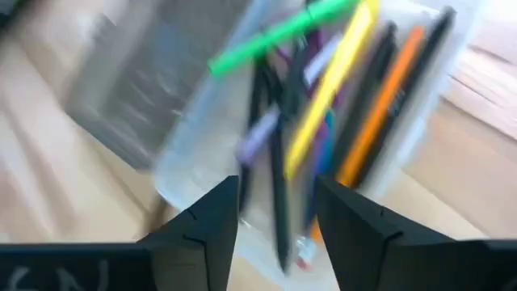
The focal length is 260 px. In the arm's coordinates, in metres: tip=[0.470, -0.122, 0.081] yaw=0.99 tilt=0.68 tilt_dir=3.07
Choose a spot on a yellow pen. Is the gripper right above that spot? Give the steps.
Yellow pen: pixel (331, 89)
Going straight down, the gripper lands at: (317, 196)
Offset right in the picture: about 0.018 m
Offset up in the picture: about 0.068 m
Picture right, in the arm's axes = (cos(yaw), sin(yaw)) = (cos(0.99), sin(0.99)) = (0.549, 0.836)
Picture up, in the arm's axes = (-sin(yaw), cos(yaw)) = (-0.836, 0.549)
Move = offset right * picture right + offset up * picture up = 0.018 * (0.549, 0.836) + 0.068 * (-0.836, 0.549) = (-0.047, 0.052) m
Goal = tip + move = (0.470, -0.122) + (-0.047, 0.052) = (0.423, -0.070) m
Distance to move = sqrt((-0.047)^2 + 0.052^2) = 0.070 m
Lined up (within 0.02 m)? 0.070 >= 0.02, so no
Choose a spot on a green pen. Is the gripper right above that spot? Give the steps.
Green pen: pixel (282, 32)
Going straight down, the gripper lands at: (317, 196)
Offset right in the picture: about -0.010 m
Offset up in the picture: about 0.105 m
Picture right, in the arm's axes = (cos(yaw), sin(yaw)) = (cos(0.99), sin(0.99)) = (0.549, 0.836)
Picture up, in the arm's axes = (-sin(yaw), cos(yaw)) = (-0.836, 0.549)
Move = offset right * picture right + offset up * picture up = -0.010 * (0.549, 0.836) + 0.105 * (-0.836, 0.549) = (-0.093, 0.049) m
Goal = tip + move = (0.470, -0.122) + (-0.093, 0.049) = (0.377, -0.073) m
Distance to move = sqrt((-0.093)^2 + 0.049^2) = 0.105 m
Lined up (within 0.02 m)? 0.105 >= 0.02, so no
